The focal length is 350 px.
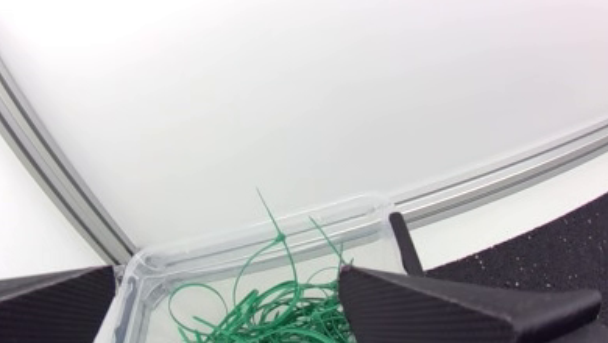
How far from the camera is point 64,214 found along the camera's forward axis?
40.8 cm

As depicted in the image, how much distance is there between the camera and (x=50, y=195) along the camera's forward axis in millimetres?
387

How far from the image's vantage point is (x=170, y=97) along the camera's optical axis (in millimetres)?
388

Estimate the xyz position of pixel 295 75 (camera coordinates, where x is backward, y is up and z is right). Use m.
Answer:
(-0.396, 0.109, -0.007)

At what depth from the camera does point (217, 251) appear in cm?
38.8

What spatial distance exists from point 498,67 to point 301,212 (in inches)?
13.81

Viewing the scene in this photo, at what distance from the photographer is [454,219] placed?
1.617ft

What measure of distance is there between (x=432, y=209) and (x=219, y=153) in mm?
309

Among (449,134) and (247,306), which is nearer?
(247,306)

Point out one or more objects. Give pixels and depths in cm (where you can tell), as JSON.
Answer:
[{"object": "looped ties", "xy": [264, 342]}, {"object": "bin", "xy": [123, 317], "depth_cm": 30.2}]

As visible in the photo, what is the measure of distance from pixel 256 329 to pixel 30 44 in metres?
0.422

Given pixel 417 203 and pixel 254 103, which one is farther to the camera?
pixel 417 203

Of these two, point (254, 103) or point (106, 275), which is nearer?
point (106, 275)

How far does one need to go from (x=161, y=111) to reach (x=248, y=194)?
0.550 feet

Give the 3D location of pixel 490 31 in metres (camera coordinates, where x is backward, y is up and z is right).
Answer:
(-0.388, 0.176, 0.250)

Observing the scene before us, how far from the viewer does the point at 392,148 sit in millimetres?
474

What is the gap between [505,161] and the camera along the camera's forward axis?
0.496m

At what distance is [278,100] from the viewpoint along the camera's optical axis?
0.411m
